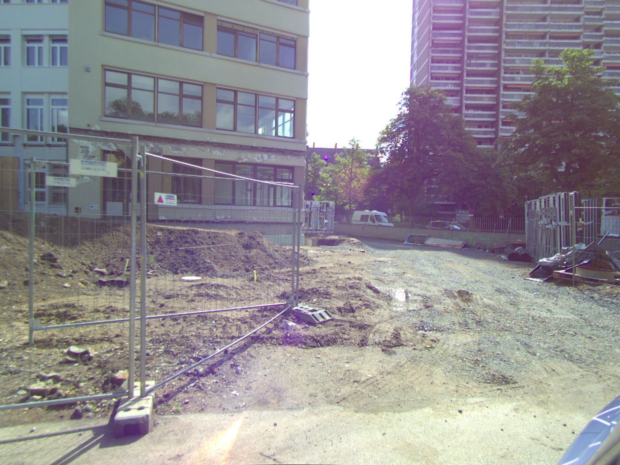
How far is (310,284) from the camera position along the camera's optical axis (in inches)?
348

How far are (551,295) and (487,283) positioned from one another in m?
1.60

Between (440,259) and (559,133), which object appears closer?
(440,259)

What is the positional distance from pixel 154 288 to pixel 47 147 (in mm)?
22637

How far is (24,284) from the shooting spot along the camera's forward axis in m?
6.30

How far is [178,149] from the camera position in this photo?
2117 cm

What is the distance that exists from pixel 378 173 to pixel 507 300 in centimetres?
2625

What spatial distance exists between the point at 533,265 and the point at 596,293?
16.5ft

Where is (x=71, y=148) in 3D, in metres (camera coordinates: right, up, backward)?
(-11.93, 4.02, -18.78)

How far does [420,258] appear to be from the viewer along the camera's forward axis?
1603 cm

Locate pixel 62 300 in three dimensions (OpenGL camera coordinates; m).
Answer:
(-3.85, -1.03, -5.86)

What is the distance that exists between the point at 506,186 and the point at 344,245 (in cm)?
3315

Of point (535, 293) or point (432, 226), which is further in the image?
point (432, 226)

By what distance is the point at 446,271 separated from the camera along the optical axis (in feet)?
41.0

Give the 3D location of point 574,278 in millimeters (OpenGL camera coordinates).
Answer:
(6725, -1126, -10082)

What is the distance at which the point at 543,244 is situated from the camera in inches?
552

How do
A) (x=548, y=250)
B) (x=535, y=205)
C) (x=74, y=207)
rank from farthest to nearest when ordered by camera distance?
(x=74, y=207), (x=535, y=205), (x=548, y=250)

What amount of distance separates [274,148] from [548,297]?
18173 millimetres

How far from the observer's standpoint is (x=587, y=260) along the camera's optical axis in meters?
10.1

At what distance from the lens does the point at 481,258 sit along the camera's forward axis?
54.5 ft

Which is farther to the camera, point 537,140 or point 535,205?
point 537,140

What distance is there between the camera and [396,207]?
67773mm

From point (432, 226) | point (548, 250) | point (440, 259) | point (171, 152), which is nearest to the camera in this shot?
point (548, 250)
